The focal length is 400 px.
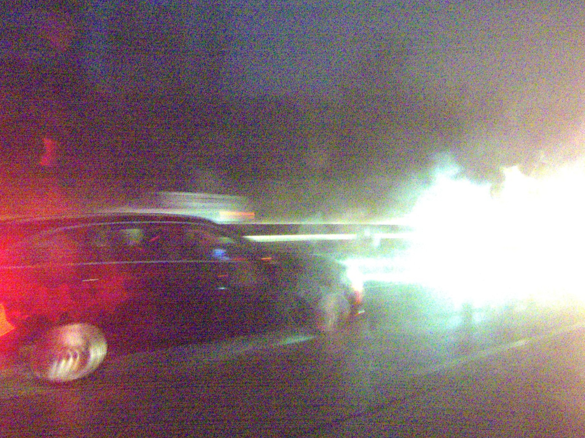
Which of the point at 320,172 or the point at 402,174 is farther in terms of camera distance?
the point at 402,174

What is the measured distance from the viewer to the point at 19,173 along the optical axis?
70.3 ft

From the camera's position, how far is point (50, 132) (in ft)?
80.9

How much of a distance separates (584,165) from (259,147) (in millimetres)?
19966

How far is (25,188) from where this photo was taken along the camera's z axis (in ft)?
71.4

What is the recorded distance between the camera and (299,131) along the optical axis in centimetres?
3686

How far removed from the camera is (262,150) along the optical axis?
29.9m

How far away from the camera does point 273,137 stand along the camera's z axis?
2948cm

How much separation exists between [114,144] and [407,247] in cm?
2040

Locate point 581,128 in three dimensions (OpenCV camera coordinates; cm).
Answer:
(1563, -475, 2202)

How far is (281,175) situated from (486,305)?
88.0 feet

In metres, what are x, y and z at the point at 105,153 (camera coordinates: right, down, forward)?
(-11.98, -4.03, 25.13)

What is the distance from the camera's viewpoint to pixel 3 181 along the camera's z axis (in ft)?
67.0

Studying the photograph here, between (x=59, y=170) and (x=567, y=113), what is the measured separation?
99.3 ft

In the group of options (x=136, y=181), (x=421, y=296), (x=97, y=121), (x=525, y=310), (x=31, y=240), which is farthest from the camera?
(x=136, y=181)

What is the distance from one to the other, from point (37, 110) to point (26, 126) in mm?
1165

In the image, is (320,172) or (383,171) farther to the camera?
(383,171)

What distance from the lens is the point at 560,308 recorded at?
6688 millimetres

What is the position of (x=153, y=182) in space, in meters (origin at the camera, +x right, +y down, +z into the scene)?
(-9.07, -2.27, 25.73)

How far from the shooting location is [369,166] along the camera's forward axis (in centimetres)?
3580

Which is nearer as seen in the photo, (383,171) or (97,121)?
(97,121)

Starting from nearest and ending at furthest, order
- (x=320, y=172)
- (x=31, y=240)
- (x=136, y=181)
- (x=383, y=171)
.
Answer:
(x=31, y=240), (x=136, y=181), (x=320, y=172), (x=383, y=171)

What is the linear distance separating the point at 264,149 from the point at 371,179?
36.3 ft
